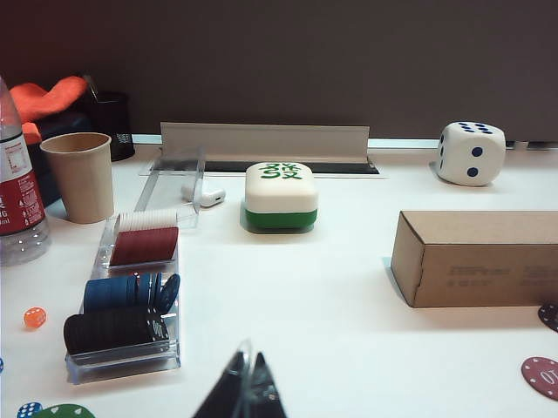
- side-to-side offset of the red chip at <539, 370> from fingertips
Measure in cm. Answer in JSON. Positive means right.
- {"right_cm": 19.9}
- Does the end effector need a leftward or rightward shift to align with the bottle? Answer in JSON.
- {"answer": "left"}
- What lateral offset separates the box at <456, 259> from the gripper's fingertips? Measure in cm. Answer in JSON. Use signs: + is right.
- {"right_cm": 15.3}
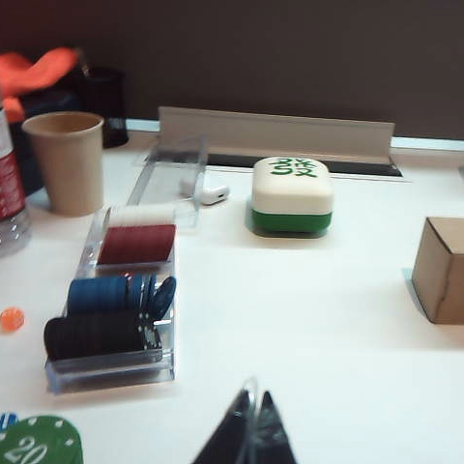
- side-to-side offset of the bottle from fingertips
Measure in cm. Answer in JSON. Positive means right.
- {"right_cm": -24.8}
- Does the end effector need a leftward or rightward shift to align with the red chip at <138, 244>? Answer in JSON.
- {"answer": "left"}
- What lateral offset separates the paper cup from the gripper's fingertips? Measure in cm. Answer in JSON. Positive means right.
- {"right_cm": -21.6}
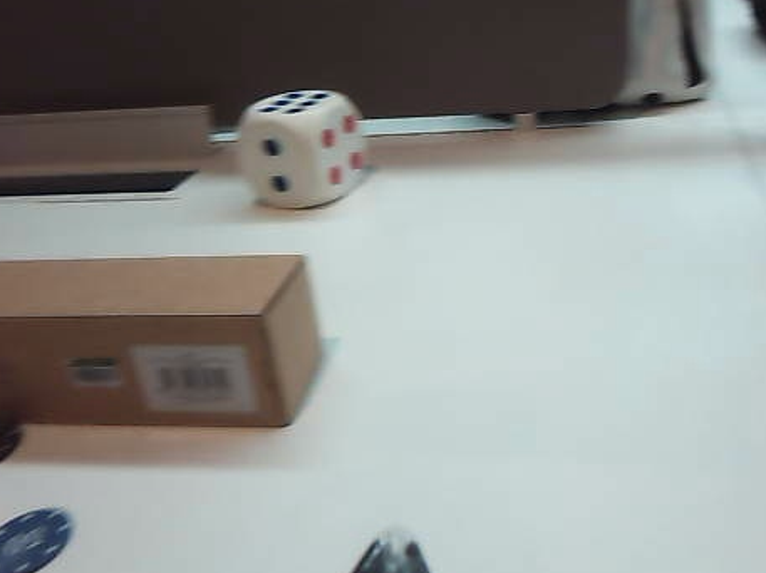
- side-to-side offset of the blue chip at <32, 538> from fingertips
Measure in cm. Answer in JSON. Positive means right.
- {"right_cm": -18.4}
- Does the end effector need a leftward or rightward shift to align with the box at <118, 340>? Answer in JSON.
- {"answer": "left"}
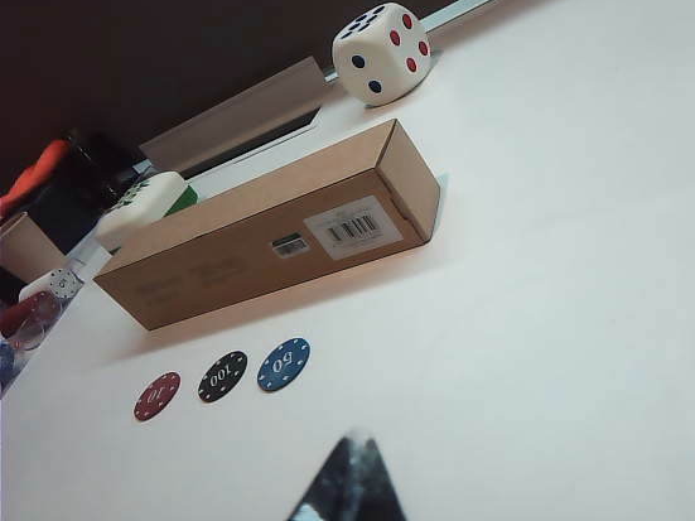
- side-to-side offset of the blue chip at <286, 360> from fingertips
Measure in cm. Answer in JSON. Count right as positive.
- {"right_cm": -7.4}
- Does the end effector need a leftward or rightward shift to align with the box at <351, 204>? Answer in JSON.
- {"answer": "left"}
